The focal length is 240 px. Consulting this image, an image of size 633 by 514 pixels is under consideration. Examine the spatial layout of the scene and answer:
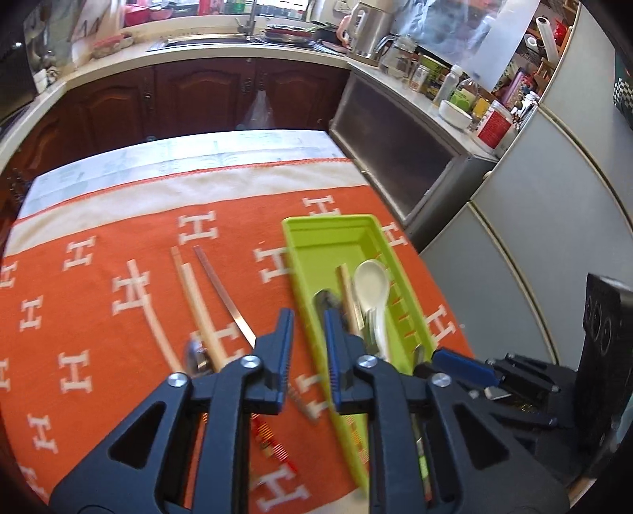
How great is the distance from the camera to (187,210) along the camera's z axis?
0.29m

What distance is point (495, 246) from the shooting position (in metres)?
0.48

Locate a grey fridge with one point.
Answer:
[554,237]

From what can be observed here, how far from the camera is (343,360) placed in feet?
0.26

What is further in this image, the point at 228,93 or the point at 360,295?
the point at 228,93

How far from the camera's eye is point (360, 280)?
267mm

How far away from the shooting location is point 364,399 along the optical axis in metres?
0.07

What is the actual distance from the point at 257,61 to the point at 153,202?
2.328ft

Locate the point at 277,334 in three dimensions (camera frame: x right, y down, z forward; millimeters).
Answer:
(-14, 36, 96)

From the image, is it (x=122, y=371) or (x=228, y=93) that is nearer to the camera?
(x=122, y=371)

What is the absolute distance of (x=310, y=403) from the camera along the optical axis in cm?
19.7

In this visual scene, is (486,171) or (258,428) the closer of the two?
(258,428)

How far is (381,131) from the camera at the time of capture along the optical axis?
2.469ft

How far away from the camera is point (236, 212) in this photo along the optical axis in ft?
1.00

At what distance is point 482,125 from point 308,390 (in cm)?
76.2

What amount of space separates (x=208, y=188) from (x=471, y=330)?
73.2 centimetres

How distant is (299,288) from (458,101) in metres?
0.85

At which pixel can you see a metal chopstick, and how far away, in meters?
(222, 288), 0.243 meters

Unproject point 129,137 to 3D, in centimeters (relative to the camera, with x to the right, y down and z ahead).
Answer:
(-66.8, -41.3, 64.5)
